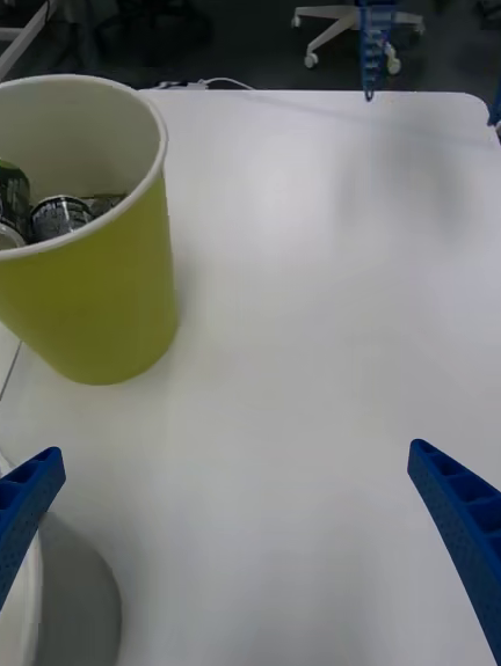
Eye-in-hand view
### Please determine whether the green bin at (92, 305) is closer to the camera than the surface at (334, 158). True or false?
True

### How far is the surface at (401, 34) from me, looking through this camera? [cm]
Estimated at 241.6 centimeters.

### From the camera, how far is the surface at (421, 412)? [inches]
I'd say 17.7 inches.

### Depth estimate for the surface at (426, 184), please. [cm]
Roughly 62.4 centimeters.

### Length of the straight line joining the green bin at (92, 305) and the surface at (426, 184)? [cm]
Roughly 48.7 centimeters.

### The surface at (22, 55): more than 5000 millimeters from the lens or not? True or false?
False

